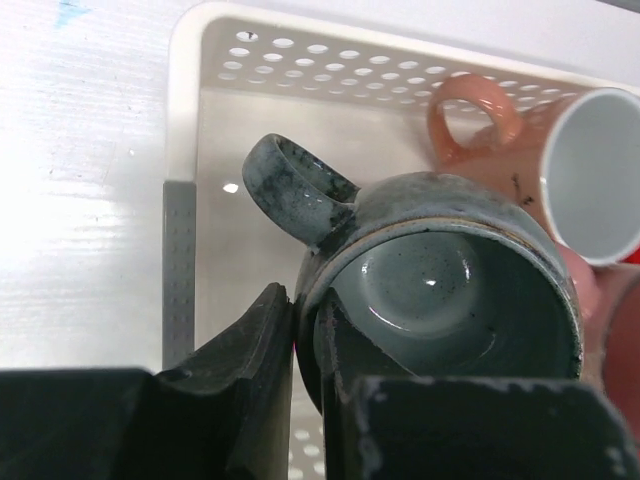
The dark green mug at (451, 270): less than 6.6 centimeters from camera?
No.
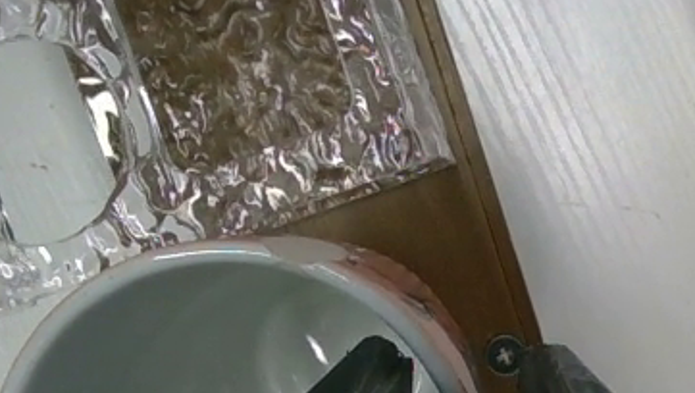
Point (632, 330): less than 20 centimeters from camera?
No.
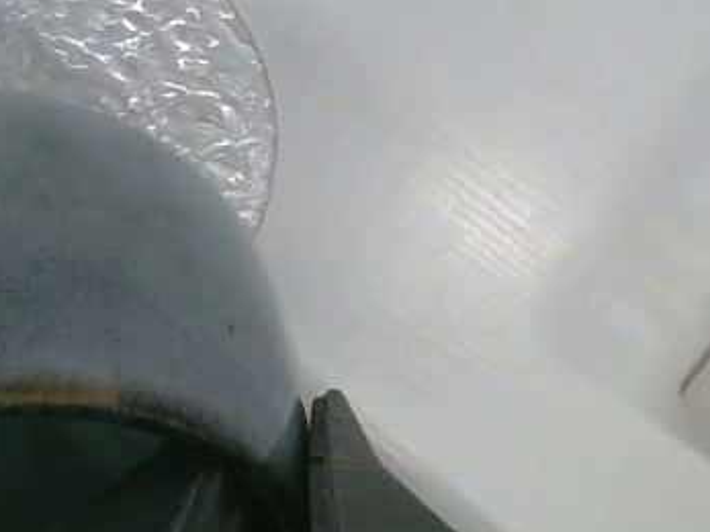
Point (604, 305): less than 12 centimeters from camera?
No.
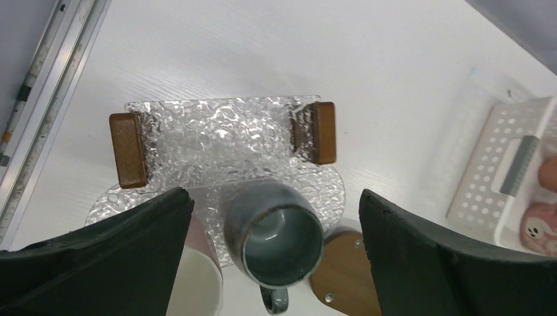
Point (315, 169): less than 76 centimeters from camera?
Yes.
